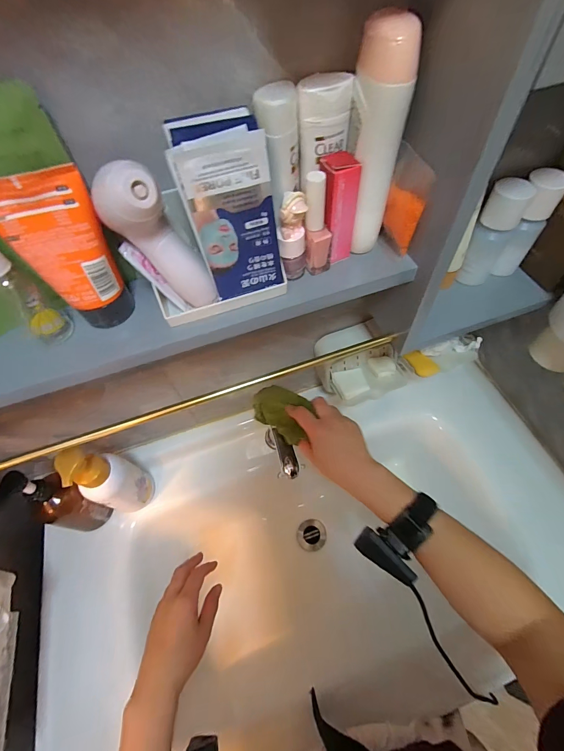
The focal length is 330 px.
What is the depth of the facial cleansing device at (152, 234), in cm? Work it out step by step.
Edge pixels: (107, 162), (193, 307)
Actual span ≈ 13.4 cm
Apparent span = √((193 − 107)² + (307 − 162)²) = 169 px
Distance = focal length × actual span / apparent span = 330 × 13.4 / 169 = 26.2 cm
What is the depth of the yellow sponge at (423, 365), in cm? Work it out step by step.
Edge pixels: (412, 351), (432, 376)
Actual span ≈ 5.3 cm
Apparent span = √((432 − 412)² + (376 − 351)²) = 32 px
Distance = focal length × actual span / apparent span = 330 × 5.3 / 32 = 54.7 cm
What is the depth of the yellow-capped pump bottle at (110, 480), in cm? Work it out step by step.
Edge pixels: (53, 461), (153, 496)
Actual span ≈ 17.1 cm
Apparent span = √((153 − 53)² + (496 − 461)²) = 106 px
Distance = focal length × actual span / apparent span = 330 × 17.1 / 106 = 53.2 cm
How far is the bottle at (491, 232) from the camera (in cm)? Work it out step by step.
Edge pixels: (520, 178), (466, 285)
Actual span ≈ 14.9 cm
Apparent span = √((520 − 466)² + (285 − 178)²) = 120 px
Distance = focal length × actual span / apparent span = 330 × 14.9 / 120 = 41.0 cm
